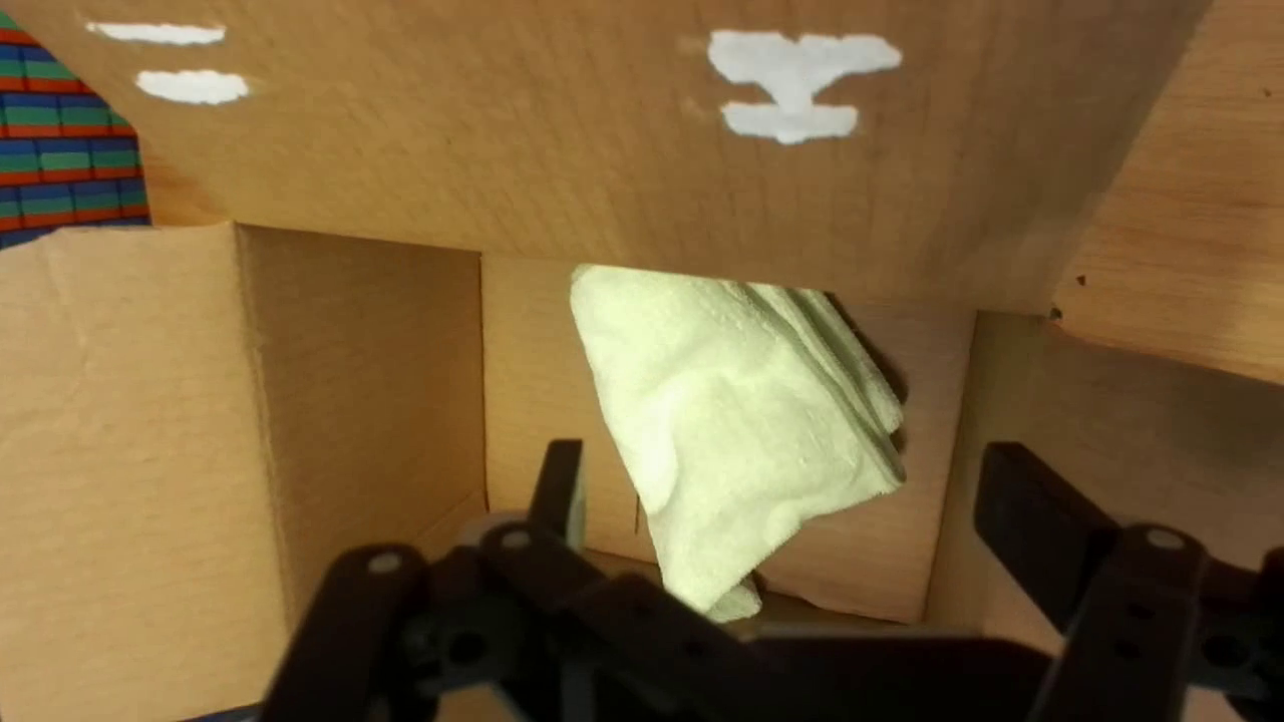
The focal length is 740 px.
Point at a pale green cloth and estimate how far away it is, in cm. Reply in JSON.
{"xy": [742, 401], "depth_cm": 37.0}
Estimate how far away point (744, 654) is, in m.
0.083
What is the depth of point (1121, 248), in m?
0.325
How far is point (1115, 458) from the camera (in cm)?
35.5
